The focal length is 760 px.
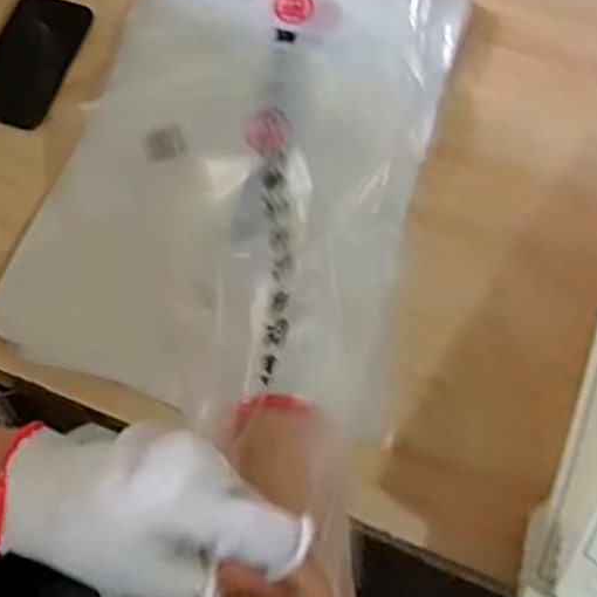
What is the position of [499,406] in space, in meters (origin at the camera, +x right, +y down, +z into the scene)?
(0.148, 0.082, 0.623)

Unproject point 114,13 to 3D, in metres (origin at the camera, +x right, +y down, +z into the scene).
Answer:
(-0.183, -0.284, 0.730)

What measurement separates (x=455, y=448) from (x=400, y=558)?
0.925m

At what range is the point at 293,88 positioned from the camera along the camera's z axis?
70.9cm

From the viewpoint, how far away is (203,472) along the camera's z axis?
32.1 centimetres

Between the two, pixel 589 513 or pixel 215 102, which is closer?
pixel 589 513

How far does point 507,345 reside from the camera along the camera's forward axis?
2.108ft

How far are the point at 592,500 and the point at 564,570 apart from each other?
5.5 centimetres

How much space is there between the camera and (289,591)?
33.5 cm

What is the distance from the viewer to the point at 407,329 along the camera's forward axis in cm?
62.8

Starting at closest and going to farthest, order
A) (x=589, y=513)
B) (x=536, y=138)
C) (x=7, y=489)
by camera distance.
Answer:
(x=7, y=489)
(x=589, y=513)
(x=536, y=138)

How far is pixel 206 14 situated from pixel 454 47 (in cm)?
23.9

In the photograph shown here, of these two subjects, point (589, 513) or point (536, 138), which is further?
point (536, 138)

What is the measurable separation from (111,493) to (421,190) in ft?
1.480

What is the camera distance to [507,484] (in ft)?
1.970

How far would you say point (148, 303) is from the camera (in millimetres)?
583

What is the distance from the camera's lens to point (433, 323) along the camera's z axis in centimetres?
63.7

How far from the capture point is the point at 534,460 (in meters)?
0.609

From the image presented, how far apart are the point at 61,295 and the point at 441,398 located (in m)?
0.309

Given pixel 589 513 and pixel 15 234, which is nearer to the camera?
pixel 589 513

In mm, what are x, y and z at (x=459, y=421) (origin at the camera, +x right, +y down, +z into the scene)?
(118, 93, 617)

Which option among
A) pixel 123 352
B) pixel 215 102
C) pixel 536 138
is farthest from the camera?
pixel 536 138

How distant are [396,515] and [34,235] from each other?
358 mm
